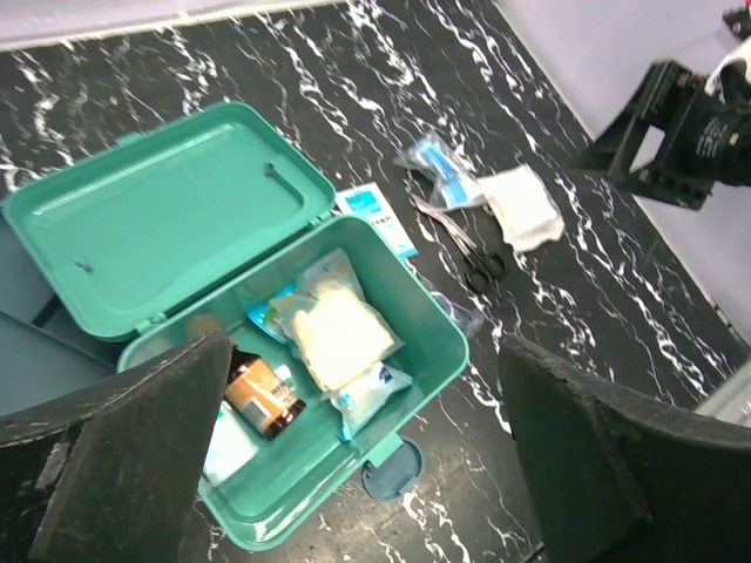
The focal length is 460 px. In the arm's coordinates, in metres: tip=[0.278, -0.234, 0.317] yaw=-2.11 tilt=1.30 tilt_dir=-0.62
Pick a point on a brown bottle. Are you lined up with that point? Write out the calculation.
Brown bottle: at (270, 405)
Where the gripper would land if lowered straight down: (272, 428)
Error right in the picture ≈ -0.004 m
Error up in the picture ≈ 0.019 m
Picture right, in the arm's axes = (cos(yaw), sin(yaw)) = (cos(-2.11), sin(-2.11)) = (-0.513, -0.858)
Picture up, in the arm's axes = (-sin(yaw), cos(yaw)) = (0.858, -0.513)
Move = error right × picture right + error up × picture up = -0.004 × (-0.513, -0.858) + 0.019 × (0.858, -0.513) = (0.018, -0.006) m
Goal = tip + move = (0.278, -0.234) + (0.018, -0.006) = (0.296, -0.240) m
Length of the move = √(0.018² + (-0.006)²) = 0.019 m
Lined up (within 0.02 m)? 0.019 < 0.02, so yes
